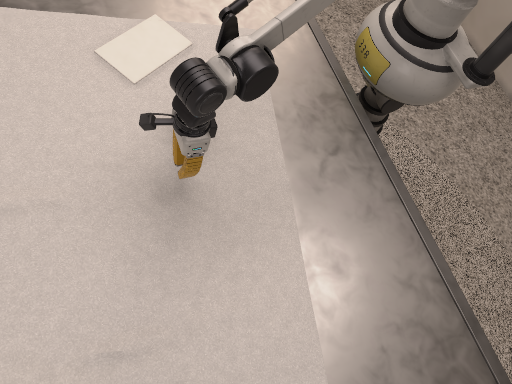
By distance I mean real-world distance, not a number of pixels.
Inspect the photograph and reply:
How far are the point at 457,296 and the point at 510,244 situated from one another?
138.2cm

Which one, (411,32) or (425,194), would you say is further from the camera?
(425,194)

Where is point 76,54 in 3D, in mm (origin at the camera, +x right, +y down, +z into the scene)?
(-447, -342, 1084)

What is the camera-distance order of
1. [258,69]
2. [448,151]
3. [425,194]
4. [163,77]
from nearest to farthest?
1. [258,69]
2. [163,77]
3. [425,194]
4. [448,151]

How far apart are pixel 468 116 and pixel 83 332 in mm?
2417

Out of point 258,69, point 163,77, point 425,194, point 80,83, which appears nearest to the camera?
point 258,69

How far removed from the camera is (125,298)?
843mm

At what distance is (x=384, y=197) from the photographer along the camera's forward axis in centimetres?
111.1

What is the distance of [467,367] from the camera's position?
0.95m

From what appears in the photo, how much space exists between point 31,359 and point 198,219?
15.90 inches

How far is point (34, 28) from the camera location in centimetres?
109.0

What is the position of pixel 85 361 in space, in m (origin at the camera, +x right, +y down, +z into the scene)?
(-0.303, 0.301, 0.774)

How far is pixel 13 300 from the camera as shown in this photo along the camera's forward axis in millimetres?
794

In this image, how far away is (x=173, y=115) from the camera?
0.77m

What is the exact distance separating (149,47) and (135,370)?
79.1 centimetres

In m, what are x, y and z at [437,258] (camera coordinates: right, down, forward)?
(0.439, 0.161, 1.054)

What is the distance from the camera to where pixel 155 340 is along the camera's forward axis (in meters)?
0.81

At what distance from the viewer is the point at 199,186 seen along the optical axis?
99.6cm

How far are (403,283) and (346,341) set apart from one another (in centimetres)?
20.7

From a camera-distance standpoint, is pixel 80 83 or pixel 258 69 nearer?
pixel 258 69

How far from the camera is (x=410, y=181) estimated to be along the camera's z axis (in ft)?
7.17

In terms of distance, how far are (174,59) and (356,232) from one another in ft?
2.13

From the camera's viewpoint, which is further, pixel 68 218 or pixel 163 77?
pixel 163 77
